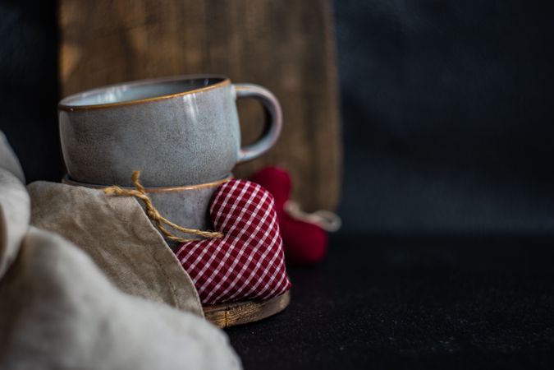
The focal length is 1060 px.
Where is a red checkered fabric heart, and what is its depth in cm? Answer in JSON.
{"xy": [239, 247], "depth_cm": 58.2}
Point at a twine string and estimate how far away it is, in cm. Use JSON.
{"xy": [156, 213], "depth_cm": 57.3}
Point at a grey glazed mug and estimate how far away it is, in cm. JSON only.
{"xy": [162, 131], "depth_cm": 57.1}
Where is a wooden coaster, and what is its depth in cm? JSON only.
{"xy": [245, 311], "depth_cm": 59.2}
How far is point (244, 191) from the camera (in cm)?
59.5
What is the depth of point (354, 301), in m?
0.637
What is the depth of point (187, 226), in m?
0.591
